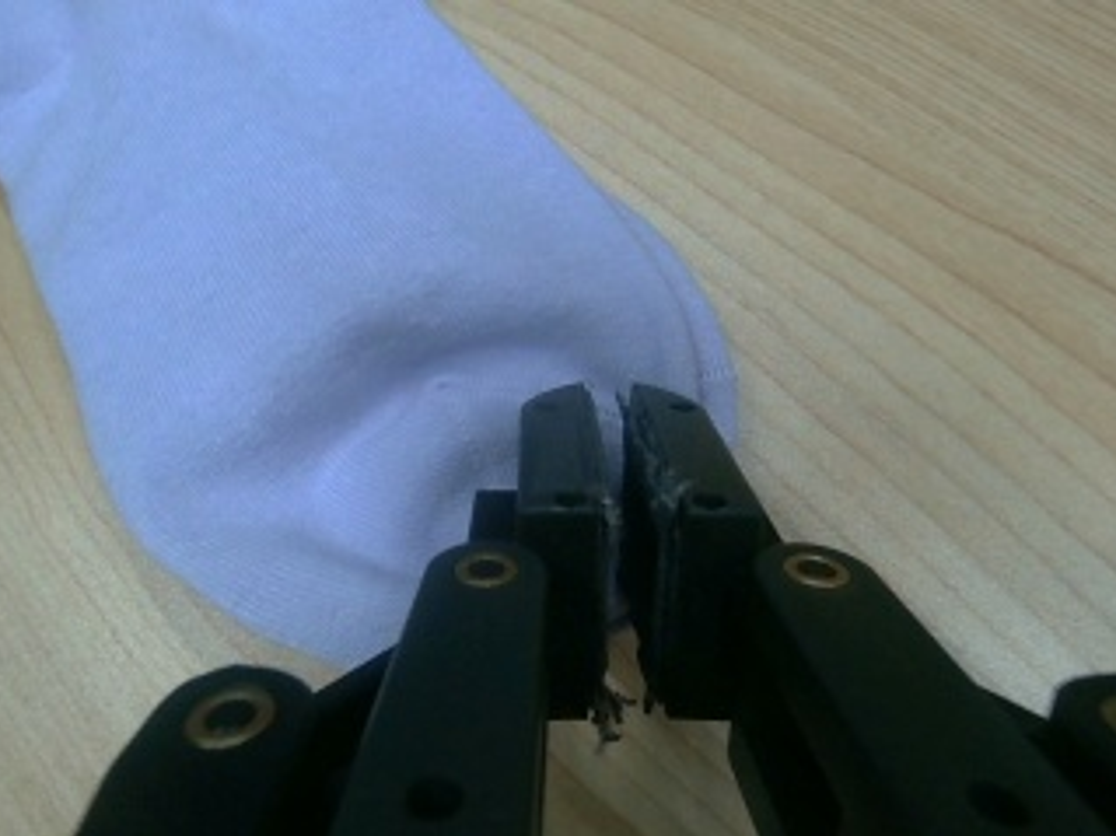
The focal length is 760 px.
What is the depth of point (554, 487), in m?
0.077
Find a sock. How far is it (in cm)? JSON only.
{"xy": [337, 264], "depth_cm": 10.1}
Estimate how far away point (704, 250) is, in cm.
13.2
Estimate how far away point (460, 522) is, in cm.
9.4
